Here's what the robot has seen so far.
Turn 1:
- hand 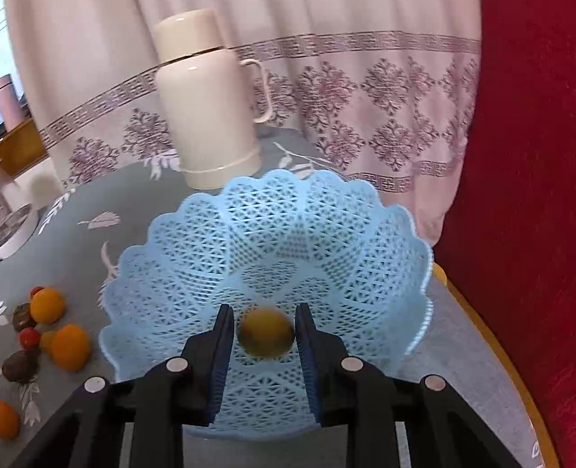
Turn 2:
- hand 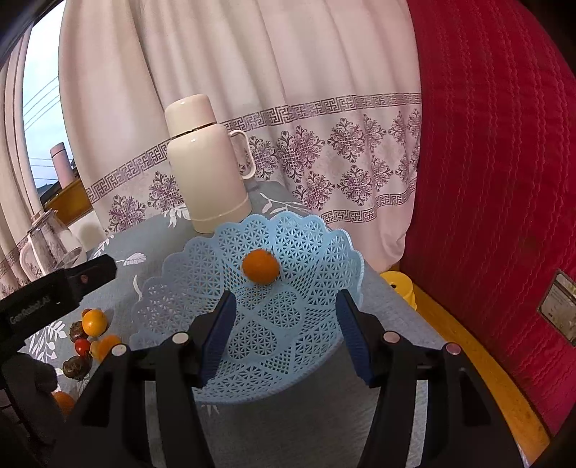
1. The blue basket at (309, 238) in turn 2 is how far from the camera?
23.6 cm from the camera.
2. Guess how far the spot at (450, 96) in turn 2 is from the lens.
54.7 cm, roughly.
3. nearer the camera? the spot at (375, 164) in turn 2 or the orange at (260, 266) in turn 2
The orange at (260, 266) in turn 2 is closer.
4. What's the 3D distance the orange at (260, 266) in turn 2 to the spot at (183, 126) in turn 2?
~27.0 cm
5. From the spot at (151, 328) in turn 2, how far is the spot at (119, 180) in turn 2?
They're about 55.5 cm apart.
